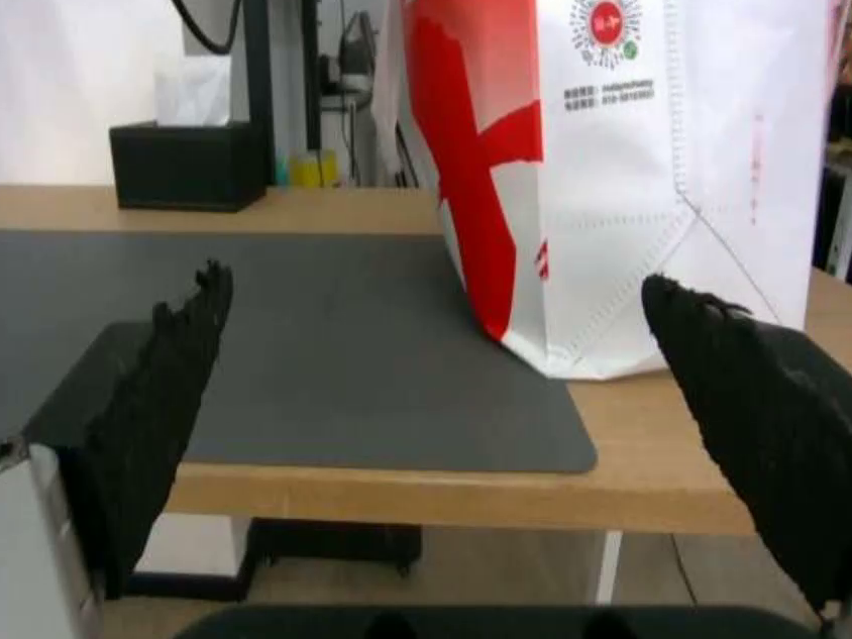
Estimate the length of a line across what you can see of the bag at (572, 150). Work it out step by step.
True size ≈ 27.3 cm
Edges: (426, 150), (823, 150)
Size in pixels = 823 − 426 = 397 px
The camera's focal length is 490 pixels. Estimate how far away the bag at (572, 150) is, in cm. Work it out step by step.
Distance from the camera = focal length × true size / size in pixels = 490 × 27.3 / 397 = 33.7 cm
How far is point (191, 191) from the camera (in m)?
0.74
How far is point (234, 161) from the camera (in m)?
0.73
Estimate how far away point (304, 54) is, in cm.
142.5
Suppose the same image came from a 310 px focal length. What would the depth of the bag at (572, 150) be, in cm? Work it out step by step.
Distance from the camera = focal length × true size / size in pixels = 310 × 27.3 / 397 = 21.3 cm
